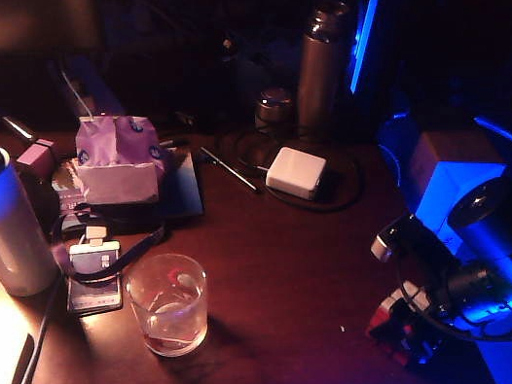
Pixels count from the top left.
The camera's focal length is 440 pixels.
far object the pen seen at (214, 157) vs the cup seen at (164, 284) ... The pen
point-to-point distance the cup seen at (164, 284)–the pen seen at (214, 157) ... 29.2 cm
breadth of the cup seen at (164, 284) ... 7.5 cm
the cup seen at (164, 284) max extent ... 11.4 cm
